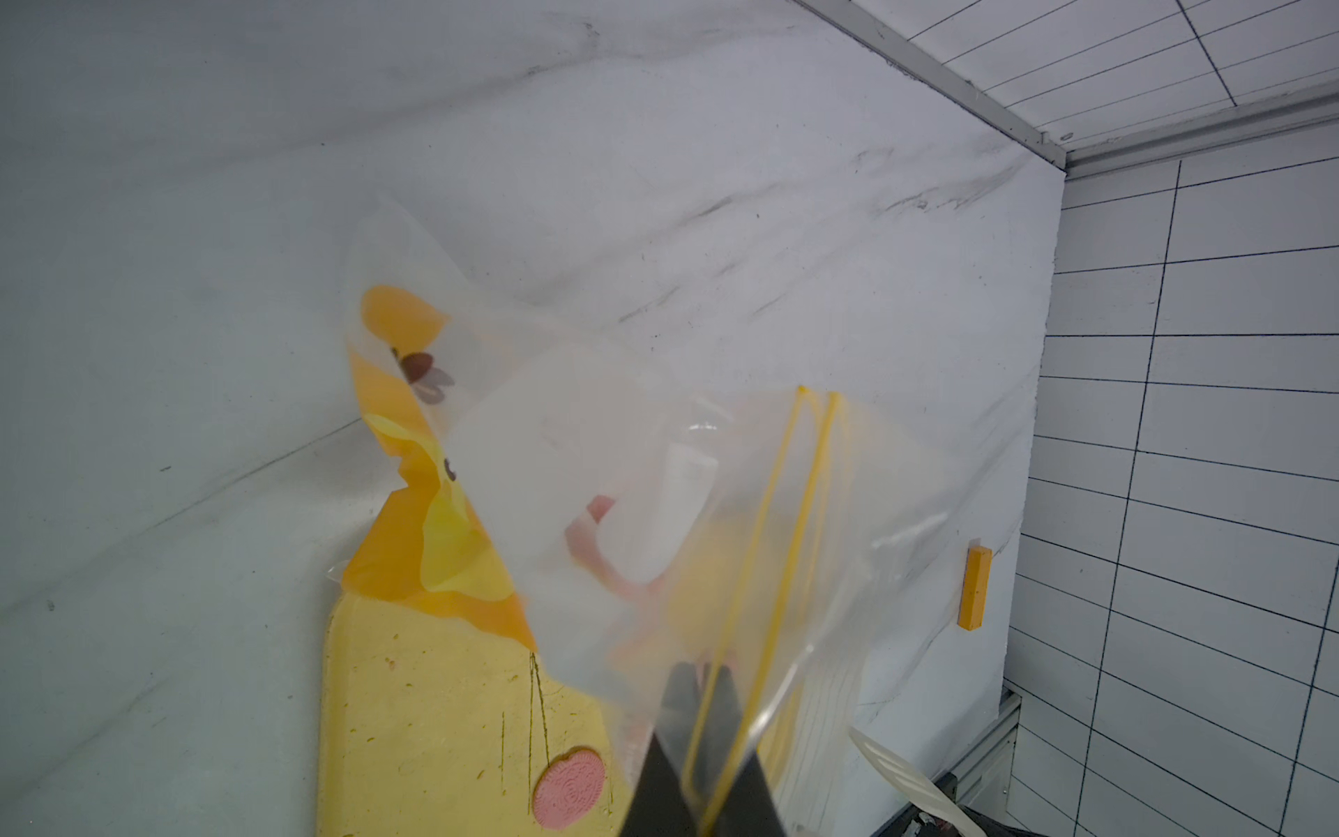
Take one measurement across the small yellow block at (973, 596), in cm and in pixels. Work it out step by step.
Actual span ≈ 9.6 cm
Edge pixels: (969, 630), (981, 547)
Span in the image = √((981 - 969)² + (630 - 547)²) = 84 px
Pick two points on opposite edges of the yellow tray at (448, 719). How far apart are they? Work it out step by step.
Actual span ≈ 14.5 cm
Edge pixels: (321, 715), (600, 715)
Span in the image = 600 - 321 = 279 px
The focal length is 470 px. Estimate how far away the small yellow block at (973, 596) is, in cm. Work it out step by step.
Distance = focal length · actual span / span in the image = 470 · 9.6 / 84 = 53.7 cm
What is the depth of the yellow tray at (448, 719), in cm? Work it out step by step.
Distance = focal length · actual span / span in the image = 470 · 14.5 / 279 = 24.4 cm
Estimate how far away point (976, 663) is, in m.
0.622
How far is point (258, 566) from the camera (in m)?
0.193
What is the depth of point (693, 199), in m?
0.288
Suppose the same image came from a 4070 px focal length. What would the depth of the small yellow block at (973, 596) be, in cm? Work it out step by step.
Distance = focal length · actual span / span in the image = 4070 · 9.6 / 84 = 465.1 cm
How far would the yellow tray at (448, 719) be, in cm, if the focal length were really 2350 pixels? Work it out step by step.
Distance = focal length · actual span / span in the image = 2350 · 14.5 / 279 = 122.1 cm
